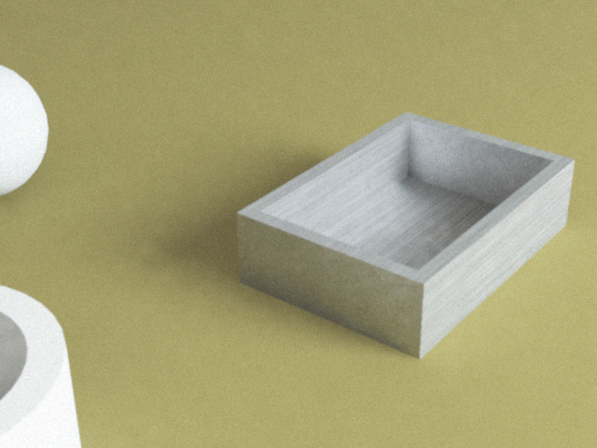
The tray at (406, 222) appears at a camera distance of 48 centimeters.
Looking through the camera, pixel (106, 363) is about 39 centimeters away.
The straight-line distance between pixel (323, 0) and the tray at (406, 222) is 35 centimeters.
